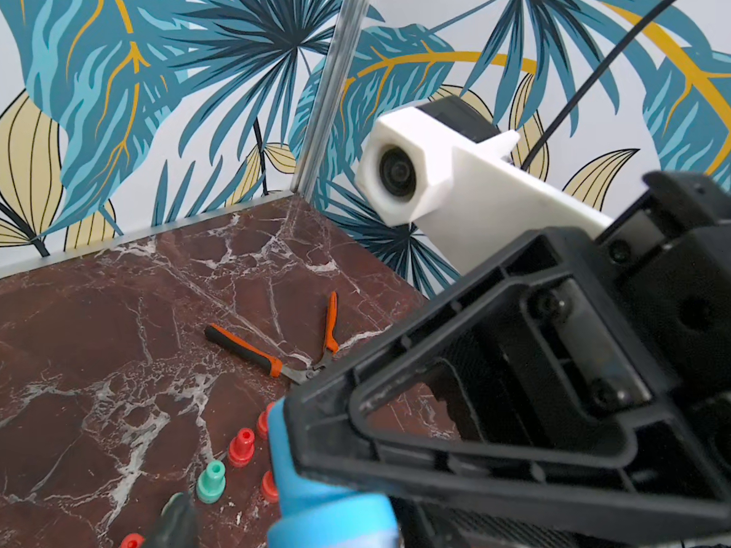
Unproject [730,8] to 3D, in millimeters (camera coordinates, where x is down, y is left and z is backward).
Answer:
(-277, -396, -529)

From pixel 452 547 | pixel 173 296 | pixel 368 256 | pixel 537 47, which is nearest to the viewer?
pixel 452 547

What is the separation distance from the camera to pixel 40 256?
51.6 cm

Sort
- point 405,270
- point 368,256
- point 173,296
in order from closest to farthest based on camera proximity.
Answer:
point 173,296, point 368,256, point 405,270

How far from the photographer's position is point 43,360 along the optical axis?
404 millimetres

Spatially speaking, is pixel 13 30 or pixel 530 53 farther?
pixel 530 53

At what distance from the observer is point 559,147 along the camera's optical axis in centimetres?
66.3

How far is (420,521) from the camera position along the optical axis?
0.280ft

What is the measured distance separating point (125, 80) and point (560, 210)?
0.558 m

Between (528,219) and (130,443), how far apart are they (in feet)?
1.368

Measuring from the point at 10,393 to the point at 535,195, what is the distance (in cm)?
48.8

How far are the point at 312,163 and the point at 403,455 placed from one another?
86.7 cm

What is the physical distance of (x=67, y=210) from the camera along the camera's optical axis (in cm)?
51.7

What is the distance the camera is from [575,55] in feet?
2.018

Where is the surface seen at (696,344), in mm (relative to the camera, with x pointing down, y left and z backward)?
(14, -71, -104)

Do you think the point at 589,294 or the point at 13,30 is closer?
the point at 589,294

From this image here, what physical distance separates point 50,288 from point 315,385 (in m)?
0.545

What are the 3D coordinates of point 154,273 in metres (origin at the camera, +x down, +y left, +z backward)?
(-0.001, 0.308, -0.558)

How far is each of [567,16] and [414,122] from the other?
582 millimetres

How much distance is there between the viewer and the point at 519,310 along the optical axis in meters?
0.109

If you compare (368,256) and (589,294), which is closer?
(589,294)

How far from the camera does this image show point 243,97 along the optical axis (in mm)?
673

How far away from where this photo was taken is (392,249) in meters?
0.876
